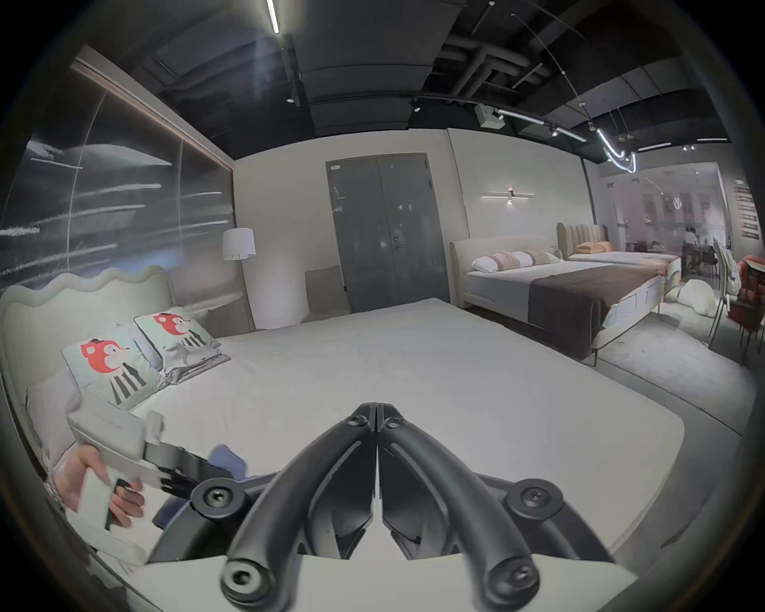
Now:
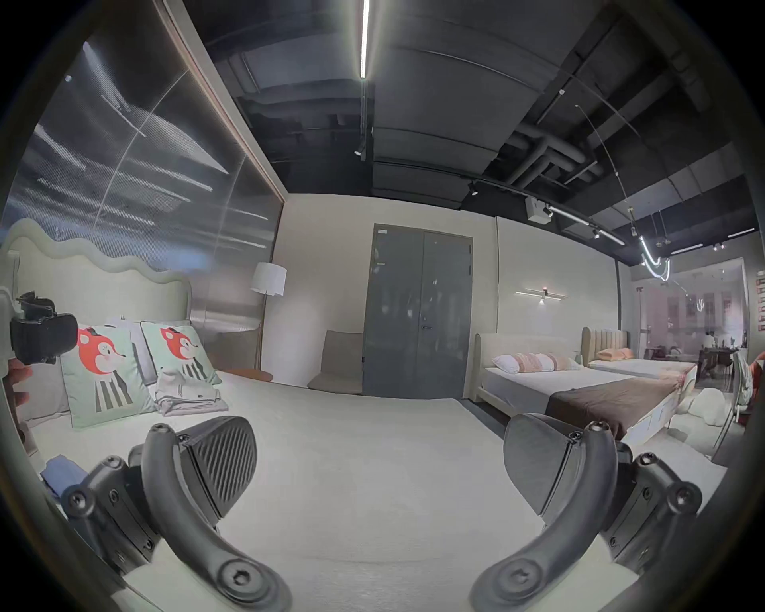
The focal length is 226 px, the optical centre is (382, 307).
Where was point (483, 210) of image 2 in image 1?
[431, 124]
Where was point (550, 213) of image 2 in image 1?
[500, 116]
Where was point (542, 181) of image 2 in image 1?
[488, 89]
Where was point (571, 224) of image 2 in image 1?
[527, 125]
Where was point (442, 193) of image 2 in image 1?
[386, 117]
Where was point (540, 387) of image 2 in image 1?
[519, 279]
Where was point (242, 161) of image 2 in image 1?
[181, 147]
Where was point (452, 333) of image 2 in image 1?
[426, 247]
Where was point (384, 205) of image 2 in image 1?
[330, 143]
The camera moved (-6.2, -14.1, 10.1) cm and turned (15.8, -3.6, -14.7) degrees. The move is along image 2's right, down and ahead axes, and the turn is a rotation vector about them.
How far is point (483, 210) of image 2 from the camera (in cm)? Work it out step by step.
Match in image 1: (431, 124)
Lens distortion: too large to triangulate
Depth by eye ≈ 314.1 cm
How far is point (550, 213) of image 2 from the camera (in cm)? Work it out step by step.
Match in image 1: (500, 116)
Lens distortion: too large to triangulate
Depth by eye ≈ 227.8 cm
